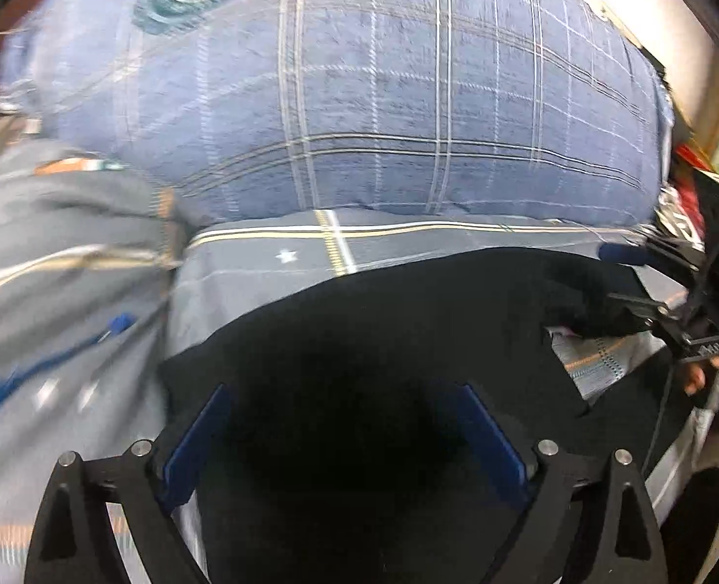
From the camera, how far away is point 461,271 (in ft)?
0.760

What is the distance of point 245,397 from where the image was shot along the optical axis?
0.155 m

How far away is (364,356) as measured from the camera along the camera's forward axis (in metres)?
0.180

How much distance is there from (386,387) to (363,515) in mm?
75

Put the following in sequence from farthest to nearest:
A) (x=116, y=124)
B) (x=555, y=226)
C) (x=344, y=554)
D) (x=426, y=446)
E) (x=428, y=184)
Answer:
1. (x=555, y=226)
2. (x=428, y=184)
3. (x=116, y=124)
4. (x=426, y=446)
5. (x=344, y=554)

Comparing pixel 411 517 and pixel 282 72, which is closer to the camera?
pixel 411 517

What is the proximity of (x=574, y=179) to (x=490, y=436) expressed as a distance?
0.507 meters

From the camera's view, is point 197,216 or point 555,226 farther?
point 555,226

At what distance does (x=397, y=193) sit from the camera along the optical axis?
1.110ft

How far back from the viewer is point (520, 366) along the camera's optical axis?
18.8 centimetres

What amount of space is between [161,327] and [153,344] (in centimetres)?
2.1

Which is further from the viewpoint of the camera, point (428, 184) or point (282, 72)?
point (428, 184)

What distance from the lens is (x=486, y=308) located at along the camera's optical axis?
0.213 m

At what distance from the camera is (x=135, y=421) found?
0.131m

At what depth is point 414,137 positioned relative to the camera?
294 mm

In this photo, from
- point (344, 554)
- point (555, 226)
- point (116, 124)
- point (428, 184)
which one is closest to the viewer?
point (344, 554)

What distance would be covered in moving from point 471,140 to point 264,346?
1.053 feet

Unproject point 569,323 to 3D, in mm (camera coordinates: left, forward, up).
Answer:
(-193, 224, -28)

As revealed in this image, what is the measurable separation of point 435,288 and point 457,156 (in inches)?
7.83

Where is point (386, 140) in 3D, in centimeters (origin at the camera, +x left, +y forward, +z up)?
(-3.0, 28.8, 16.1)

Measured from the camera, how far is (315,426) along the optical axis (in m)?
0.150

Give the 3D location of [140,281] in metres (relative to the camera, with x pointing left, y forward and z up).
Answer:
(0.168, 0.185, 0.009)

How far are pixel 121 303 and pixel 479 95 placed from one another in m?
0.409
